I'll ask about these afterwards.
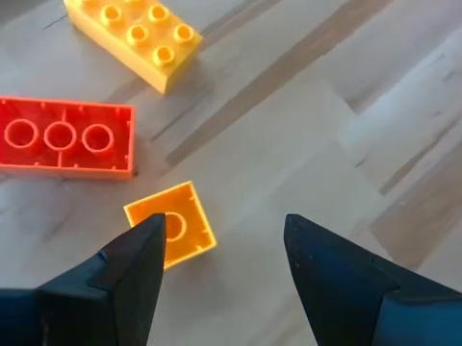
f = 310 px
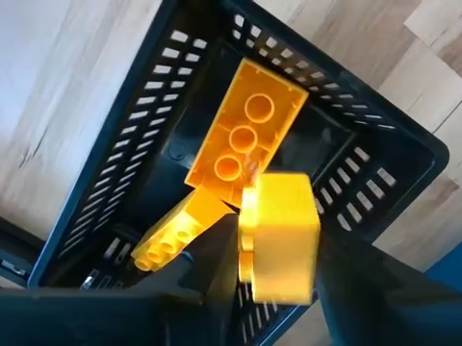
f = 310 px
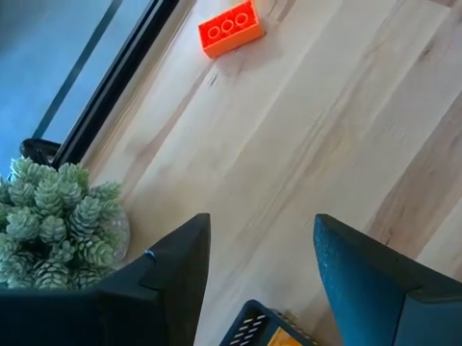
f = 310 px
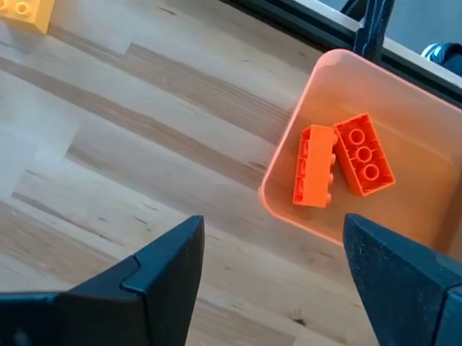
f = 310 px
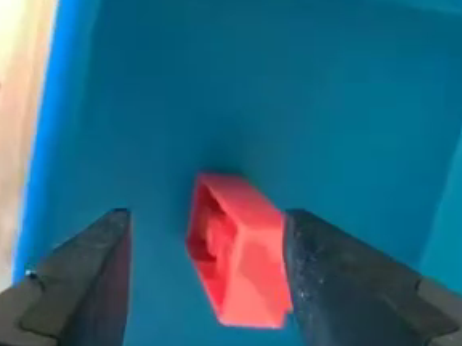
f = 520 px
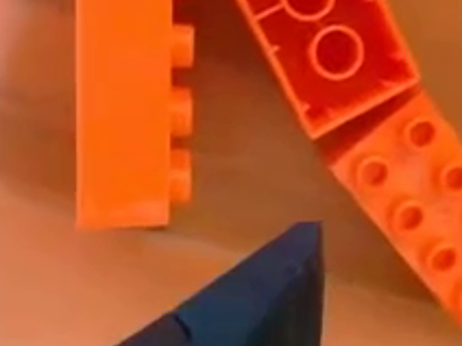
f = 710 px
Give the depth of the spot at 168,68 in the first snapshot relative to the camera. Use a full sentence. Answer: The spot at 168,68 in the first snapshot appears at a camera distance of 0.155 m.
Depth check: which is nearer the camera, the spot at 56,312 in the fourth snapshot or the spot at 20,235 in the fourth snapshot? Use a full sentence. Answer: For the spot at 56,312 in the fourth snapshot versus the spot at 20,235 in the fourth snapshot, closer to the camera is the spot at 56,312 in the fourth snapshot.
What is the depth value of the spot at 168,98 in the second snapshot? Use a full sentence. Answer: The distance from the camera to the spot at 168,98 in the second snapshot is 0.143 m.
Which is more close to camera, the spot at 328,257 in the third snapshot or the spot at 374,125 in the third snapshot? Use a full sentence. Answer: For the spot at 328,257 in the third snapshot versus the spot at 374,125 in the third snapshot, closer to the camera is the spot at 328,257 in the third snapshot.
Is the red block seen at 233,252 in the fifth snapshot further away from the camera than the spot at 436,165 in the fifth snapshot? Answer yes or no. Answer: no
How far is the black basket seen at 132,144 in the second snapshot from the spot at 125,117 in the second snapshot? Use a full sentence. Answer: The straight-line distance between the black basket seen at 132,144 in the second snapshot and the spot at 125,117 in the second snapshot is 0.023 m.
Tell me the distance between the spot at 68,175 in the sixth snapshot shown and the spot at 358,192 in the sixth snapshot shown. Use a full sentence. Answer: Going straight from the spot at 68,175 in the sixth snapshot shown to the spot at 358,192 in the sixth snapshot shown covers 0.075 m.
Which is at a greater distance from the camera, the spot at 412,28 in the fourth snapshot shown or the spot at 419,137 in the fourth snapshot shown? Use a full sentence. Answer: For the spot at 412,28 in the fourth snapshot shown versus the spot at 419,137 in the fourth snapshot shown, the deeper object is the spot at 412,28 in the fourth snapshot shown.
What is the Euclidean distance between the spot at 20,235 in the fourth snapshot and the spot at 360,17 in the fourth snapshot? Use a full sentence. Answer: The spot at 20,235 in the fourth snapshot and the spot at 360,17 in the fourth snapshot sit about 0.358 m from each other.
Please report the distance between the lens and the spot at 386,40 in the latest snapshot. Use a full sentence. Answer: The distance from the camera to the spot at 386,40 in the latest snapshot comes out to 0.175 m.
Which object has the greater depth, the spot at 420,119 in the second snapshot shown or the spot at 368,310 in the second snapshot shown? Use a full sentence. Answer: Between the spot at 420,119 in the second snapshot shown and the spot at 368,310 in the second snapshot shown, the more distant from the lens is the spot at 420,119 in the second snapshot shown.
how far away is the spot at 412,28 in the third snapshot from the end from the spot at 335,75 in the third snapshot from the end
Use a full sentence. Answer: A string stretched from the spot at 335,75 in the third snapshot from the end to the spot at 412,28 in the third snapshot from the end would measure 1.279 m.
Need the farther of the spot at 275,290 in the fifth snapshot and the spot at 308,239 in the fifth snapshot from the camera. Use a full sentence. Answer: Between the spot at 308,239 in the fifth snapshot and the spot at 275,290 in the fifth snapshot, the one that lies farther from the camera is the spot at 275,290 in the fifth snapshot.
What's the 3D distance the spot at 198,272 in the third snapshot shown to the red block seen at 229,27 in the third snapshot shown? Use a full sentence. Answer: The spot at 198,272 in the third snapshot shown and the red block seen at 229,27 in the third snapshot shown are 0.305 m apart.
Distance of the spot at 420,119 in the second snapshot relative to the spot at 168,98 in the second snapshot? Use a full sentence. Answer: The segment joining the spot at 168,98 in the second snapshot and the spot at 420,119 in the second snapshot has a length of 0.129 m.
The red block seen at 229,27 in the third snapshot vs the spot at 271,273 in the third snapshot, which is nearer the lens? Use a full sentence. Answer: Comparing the red block seen at 229,27 in the third snapshot with the spot at 271,273 in the third snapshot, the nearer to the camera is the spot at 271,273 in the third snapshot.
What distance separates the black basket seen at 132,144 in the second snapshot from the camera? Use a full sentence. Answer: The black basket seen at 132,144 in the second snapshot appears at a camera distance of 0.140 m.
